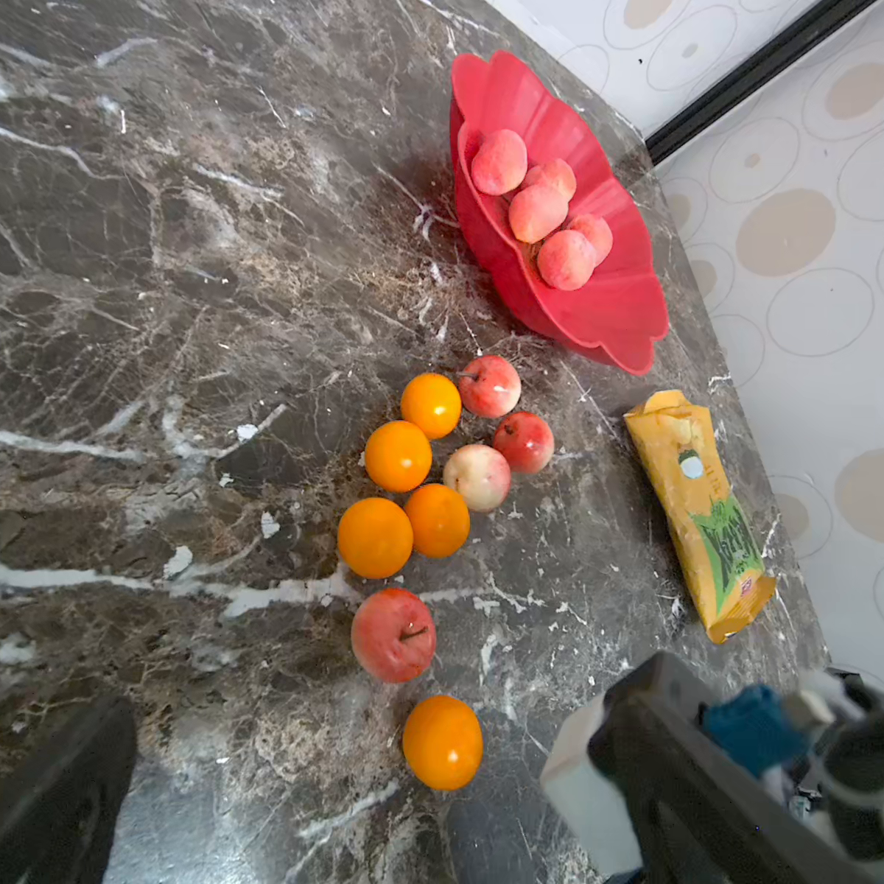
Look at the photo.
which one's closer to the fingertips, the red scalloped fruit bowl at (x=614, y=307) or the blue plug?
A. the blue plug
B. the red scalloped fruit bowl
A
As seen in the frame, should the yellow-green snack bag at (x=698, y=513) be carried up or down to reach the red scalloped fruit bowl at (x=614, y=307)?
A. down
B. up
B
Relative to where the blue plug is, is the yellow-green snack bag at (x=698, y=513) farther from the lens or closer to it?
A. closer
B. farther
B
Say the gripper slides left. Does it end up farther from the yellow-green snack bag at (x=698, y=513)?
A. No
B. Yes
B
